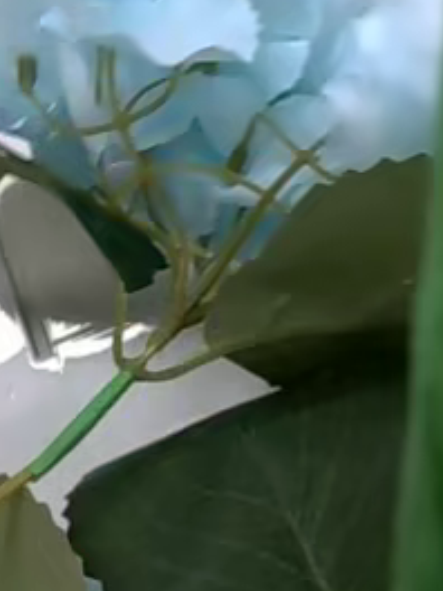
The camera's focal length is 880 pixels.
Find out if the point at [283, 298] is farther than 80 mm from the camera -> yes
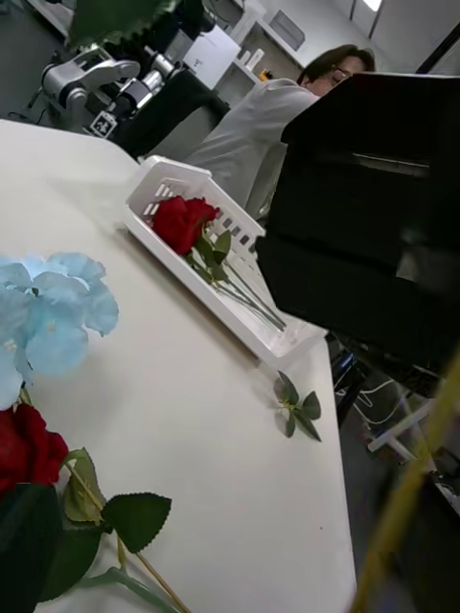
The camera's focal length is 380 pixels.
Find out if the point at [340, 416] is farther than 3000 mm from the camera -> no
